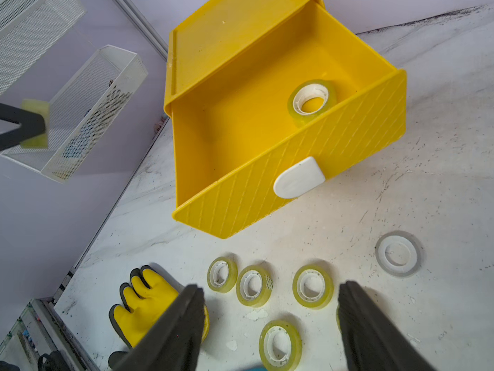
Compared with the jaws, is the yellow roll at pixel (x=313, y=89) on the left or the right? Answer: right
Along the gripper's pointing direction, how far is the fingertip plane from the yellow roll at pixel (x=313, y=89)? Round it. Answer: approximately 18 centimeters
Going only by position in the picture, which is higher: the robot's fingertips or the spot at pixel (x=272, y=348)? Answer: the robot's fingertips
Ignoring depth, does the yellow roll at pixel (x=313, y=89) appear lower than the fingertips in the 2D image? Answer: no
